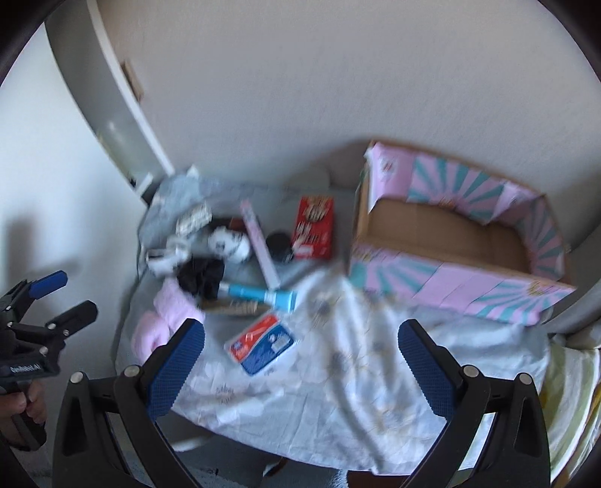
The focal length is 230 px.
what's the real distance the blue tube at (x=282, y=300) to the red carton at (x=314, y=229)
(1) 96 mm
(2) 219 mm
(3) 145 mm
1
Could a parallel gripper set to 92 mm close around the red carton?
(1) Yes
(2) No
1
